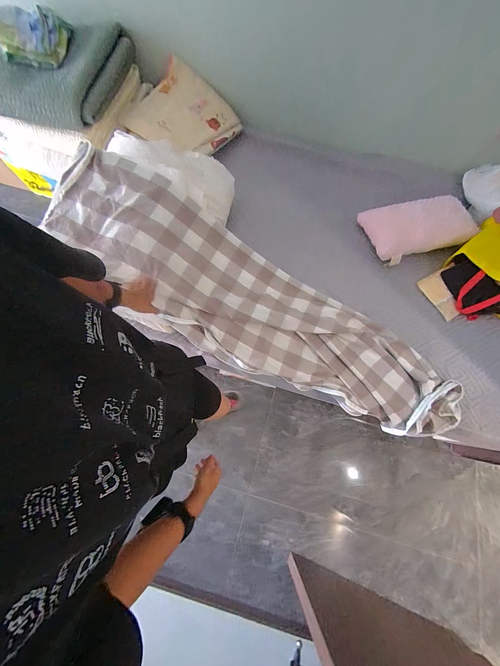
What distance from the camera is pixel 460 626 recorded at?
1118 mm

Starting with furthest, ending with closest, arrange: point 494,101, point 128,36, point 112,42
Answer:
1. point 128,36
2. point 112,42
3. point 494,101

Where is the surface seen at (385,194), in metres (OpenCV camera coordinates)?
(0.715, -0.732, 1.218)

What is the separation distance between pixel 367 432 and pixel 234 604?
3.436ft

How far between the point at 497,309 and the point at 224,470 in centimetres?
140.3

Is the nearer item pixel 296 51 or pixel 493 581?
pixel 296 51

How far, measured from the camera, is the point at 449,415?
81.0cm

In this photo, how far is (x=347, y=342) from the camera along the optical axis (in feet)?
2.84

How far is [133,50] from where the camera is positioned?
3.610 feet

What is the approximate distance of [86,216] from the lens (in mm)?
739

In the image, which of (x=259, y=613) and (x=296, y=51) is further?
(x=259, y=613)

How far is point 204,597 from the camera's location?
1060 mm

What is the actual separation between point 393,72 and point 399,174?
15.30 inches

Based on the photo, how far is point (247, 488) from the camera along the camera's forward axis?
1.23 m

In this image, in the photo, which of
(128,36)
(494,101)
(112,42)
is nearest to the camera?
(494,101)

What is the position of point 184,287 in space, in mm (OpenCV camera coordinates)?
(-227, -157, 799)

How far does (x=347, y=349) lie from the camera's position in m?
0.87

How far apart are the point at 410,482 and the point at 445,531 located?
0.845 feet

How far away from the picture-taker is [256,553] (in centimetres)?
115.6

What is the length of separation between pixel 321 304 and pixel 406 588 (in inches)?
57.34

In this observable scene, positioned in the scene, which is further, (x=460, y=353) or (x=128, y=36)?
(x=128, y=36)

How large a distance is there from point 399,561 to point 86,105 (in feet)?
8.59

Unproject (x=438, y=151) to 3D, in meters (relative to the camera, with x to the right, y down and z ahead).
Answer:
(0.826, -0.797, 1.014)
